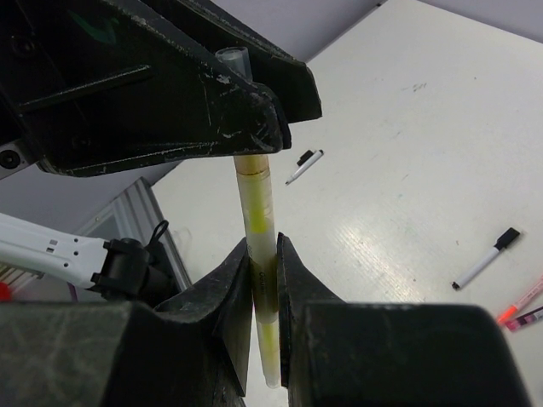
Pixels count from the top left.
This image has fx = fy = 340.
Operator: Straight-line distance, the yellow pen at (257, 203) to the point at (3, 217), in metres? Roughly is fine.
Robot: 0.43 metres
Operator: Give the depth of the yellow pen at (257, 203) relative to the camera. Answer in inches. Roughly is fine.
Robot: 4 inches
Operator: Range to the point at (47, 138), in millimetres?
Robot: 107 millimetres
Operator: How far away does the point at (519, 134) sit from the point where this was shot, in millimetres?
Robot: 470 millimetres
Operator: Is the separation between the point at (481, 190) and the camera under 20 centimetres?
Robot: no
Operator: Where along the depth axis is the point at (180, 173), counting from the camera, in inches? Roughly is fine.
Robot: 29 inches
